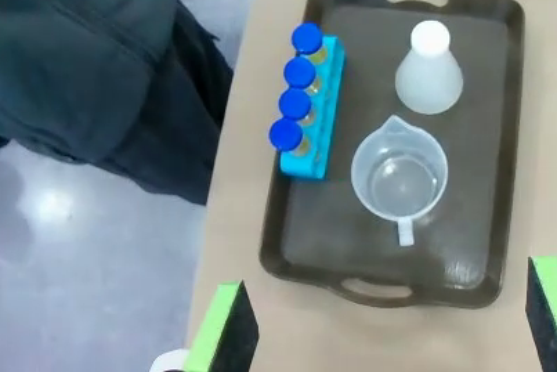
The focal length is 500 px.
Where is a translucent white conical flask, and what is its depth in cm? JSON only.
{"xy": [429, 82], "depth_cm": 54.6}
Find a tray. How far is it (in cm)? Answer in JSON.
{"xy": [321, 238], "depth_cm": 60.5}
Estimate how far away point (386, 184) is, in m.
0.555
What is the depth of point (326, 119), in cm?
61.1
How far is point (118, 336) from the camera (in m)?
1.540
